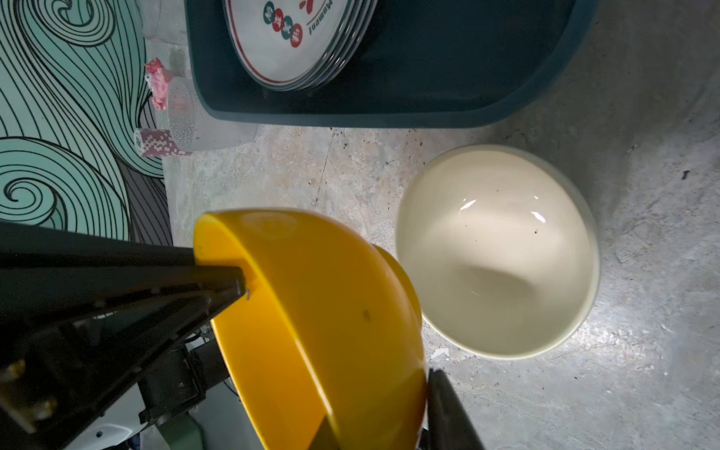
(1) Please tell me the depth of the spot at pixel (240, 67) as seen from the camera. Answer in centimeters. Use a full sentence.
Solution: The estimated depth of the spot at pixel (240, 67) from the camera is 34.3 cm.
(2) What's the distance to the spot at pixel (445, 444) from the camera position? Answer in centimeters. Use a full sentence.
Solution: Along the camera's viewing axis, the spot at pixel (445, 444) is 6.9 cm out.
(3) Looking at this photo, what's the depth of the spot at pixel (639, 103)? Answer in centimeters. Use a full sentence.
Solution: The camera sees the spot at pixel (639, 103) at a depth of 14.4 cm.
(4) How far into the scene is the spot at pixel (483, 115), counting from the camera? Answer in centimeters. Use a full sentence.
Solution: Relative to the camera, the spot at pixel (483, 115) sits at a depth of 13.4 cm.
(5) What is the distance between the camera and the spot at pixel (702, 218)? Answer in centimeters. Use a full sentence.
Solution: The picture puts the spot at pixel (702, 218) at a depth of 13.5 cm.
